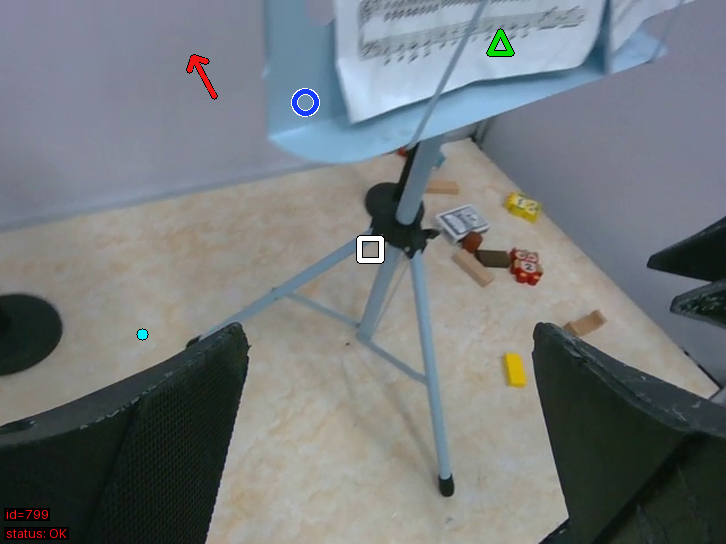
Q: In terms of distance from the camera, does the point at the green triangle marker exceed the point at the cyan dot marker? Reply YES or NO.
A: NO
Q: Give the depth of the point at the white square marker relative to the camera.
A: 82.9 cm
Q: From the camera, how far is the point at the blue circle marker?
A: 24.3 cm
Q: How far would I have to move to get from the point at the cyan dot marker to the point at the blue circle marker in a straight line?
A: 51.2 cm
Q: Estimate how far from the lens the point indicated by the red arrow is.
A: 69.4 cm
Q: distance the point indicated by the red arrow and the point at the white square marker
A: 38.7 cm
